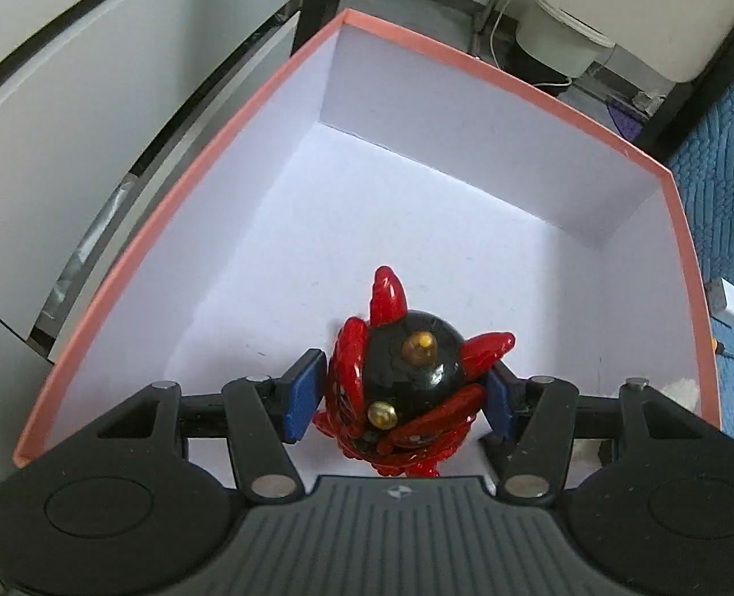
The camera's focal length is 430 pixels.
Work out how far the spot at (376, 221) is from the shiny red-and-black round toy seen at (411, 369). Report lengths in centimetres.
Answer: 21.9
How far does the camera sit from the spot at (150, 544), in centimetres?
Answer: 4.8
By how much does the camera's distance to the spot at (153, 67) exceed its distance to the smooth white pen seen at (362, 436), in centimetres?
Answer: No smooth white pen in this image.
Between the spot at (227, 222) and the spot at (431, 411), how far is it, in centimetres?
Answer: 17.8
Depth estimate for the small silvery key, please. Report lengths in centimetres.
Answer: Not in frame.
